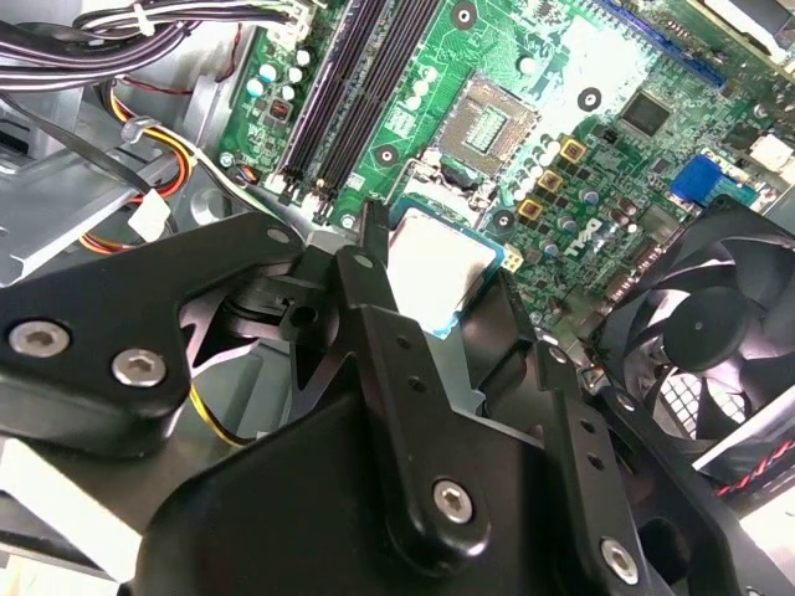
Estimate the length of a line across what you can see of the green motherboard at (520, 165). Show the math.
Real span ≈ 27.7 cm
Endpoints: (222, 165), (757, 165)
Apparent span = 757 - 222 = 535 px
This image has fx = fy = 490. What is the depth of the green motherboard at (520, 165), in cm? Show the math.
Depth = focal length · real span / apparent span = 490 · 27.7 / 535 = 25.4 cm
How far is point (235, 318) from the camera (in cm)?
10.3
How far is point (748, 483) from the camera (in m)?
0.169
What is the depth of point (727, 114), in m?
0.247
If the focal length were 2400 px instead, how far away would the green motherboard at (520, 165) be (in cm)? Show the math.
Depth = focal length · real span / apparent span = 2400 · 27.7 / 535 = 124.3 cm
